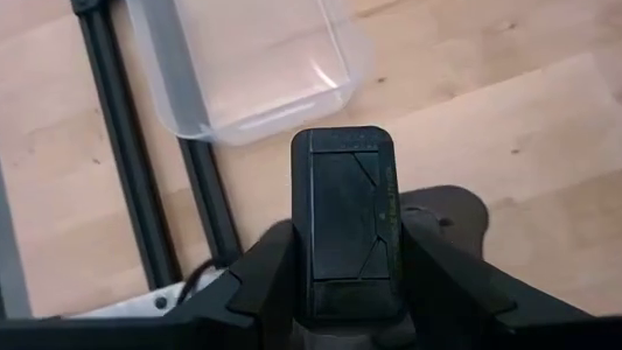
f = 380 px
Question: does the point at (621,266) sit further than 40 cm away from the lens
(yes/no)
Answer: no

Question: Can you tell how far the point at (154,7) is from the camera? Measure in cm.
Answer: 30.9 cm

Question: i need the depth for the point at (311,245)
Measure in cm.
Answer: 9.9 cm

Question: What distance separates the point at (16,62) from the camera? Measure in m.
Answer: 0.330 m

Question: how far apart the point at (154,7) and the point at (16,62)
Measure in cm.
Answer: 14.0 cm

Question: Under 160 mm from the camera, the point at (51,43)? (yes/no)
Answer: no

